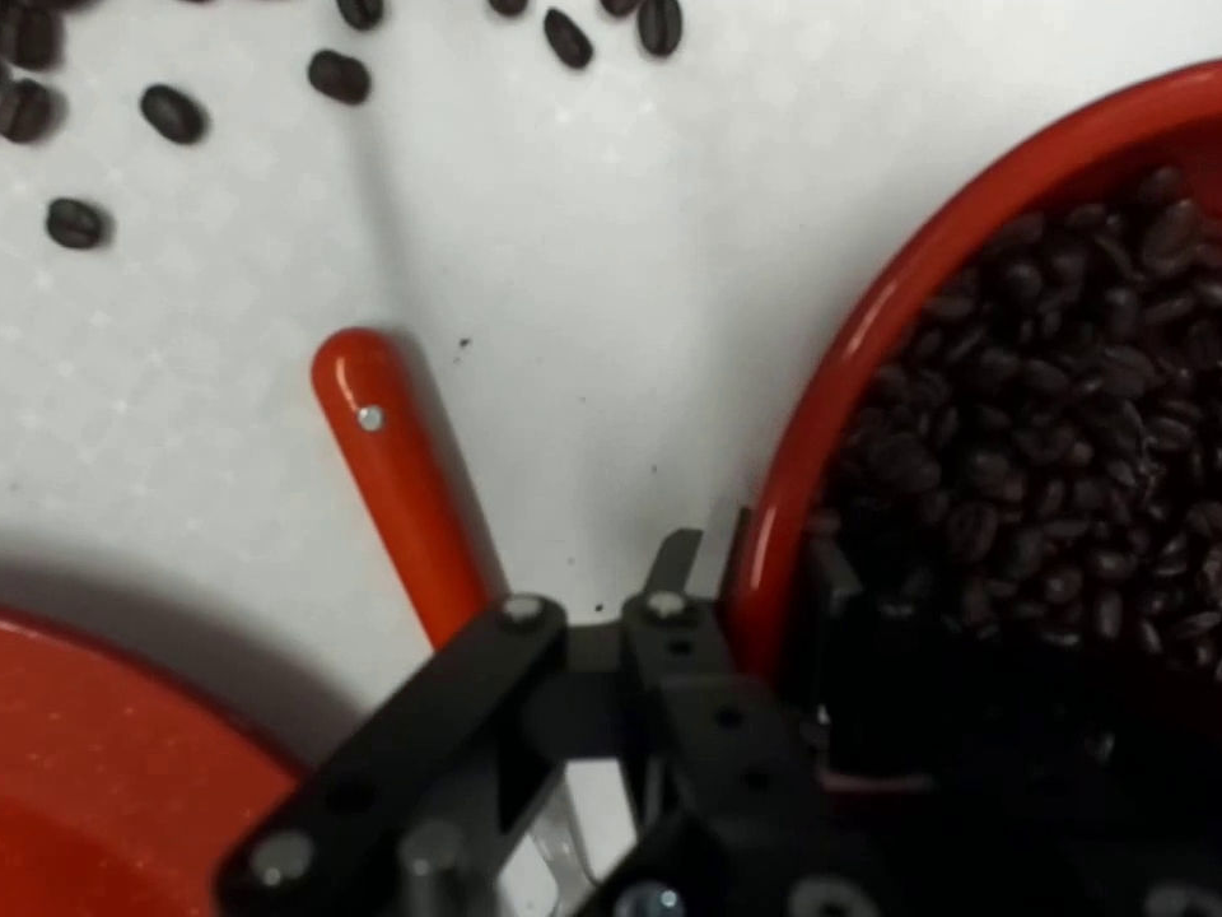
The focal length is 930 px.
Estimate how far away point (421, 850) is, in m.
0.08
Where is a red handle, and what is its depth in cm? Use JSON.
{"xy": [357, 373], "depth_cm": 17.1}
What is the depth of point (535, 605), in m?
0.13
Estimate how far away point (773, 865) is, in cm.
7.3
